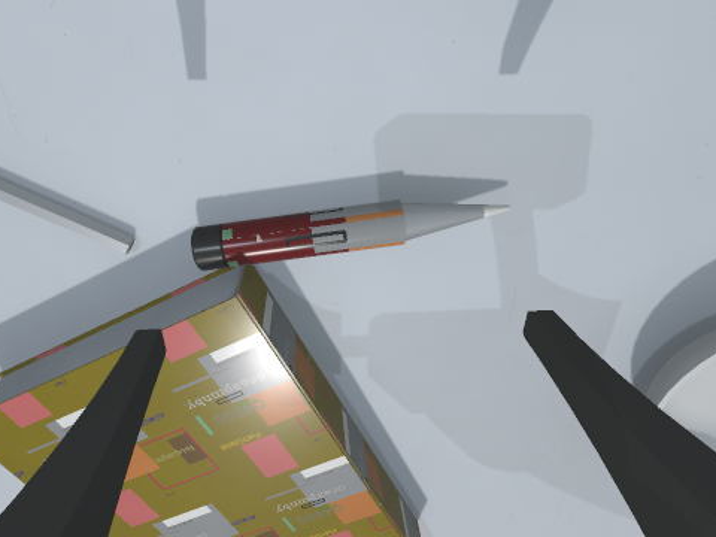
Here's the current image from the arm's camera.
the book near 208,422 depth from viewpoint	7.5in.
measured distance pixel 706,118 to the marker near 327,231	5.7in.
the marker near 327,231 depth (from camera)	6.8in.
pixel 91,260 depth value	7.3in.
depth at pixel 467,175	7.3in.
